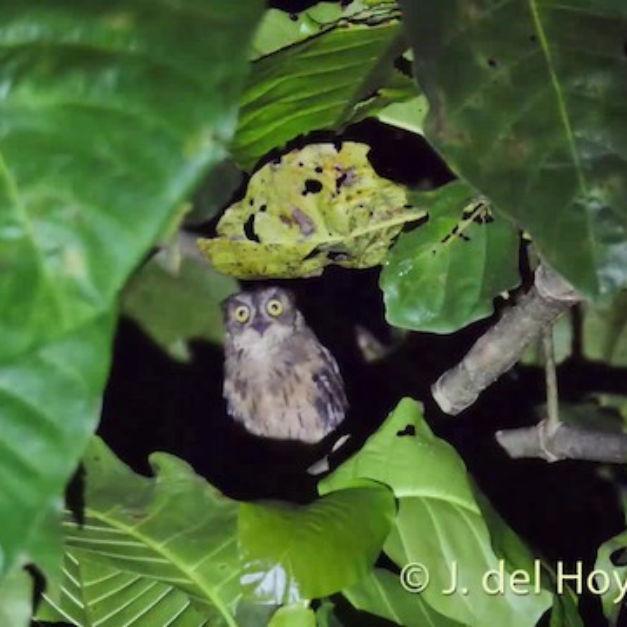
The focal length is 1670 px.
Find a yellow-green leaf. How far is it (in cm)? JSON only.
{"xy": [310, 216], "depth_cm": 125.3}
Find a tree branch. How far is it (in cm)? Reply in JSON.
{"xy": [505, 342], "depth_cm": 121.4}
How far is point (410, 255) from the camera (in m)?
1.22
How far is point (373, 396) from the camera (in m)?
1.73
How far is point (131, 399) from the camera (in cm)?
153.4
